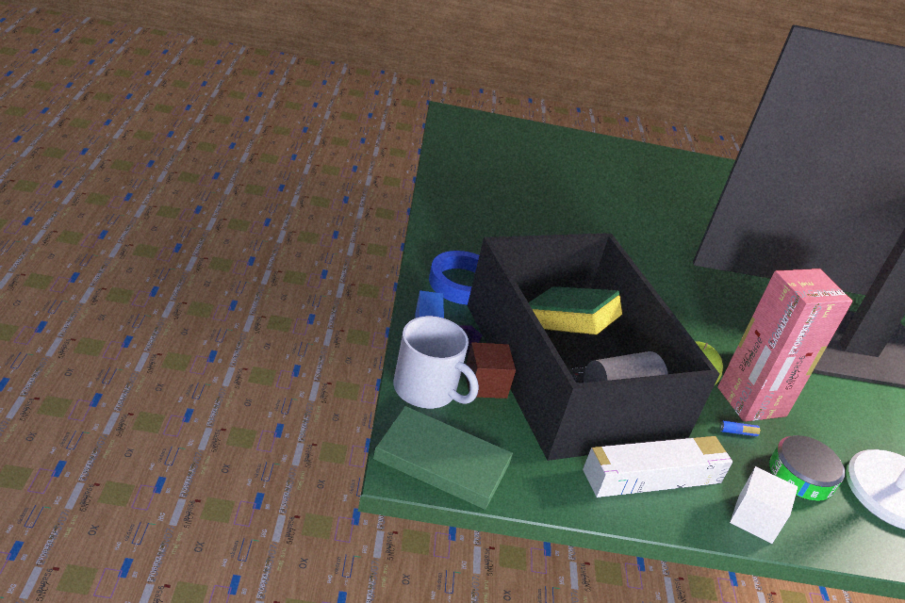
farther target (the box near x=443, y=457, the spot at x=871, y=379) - the spot at x=871, y=379
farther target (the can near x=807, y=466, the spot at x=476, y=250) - the spot at x=476, y=250
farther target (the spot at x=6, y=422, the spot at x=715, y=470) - the spot at x=6, y=422
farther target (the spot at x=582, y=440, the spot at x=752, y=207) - the spot at x=752, y=207
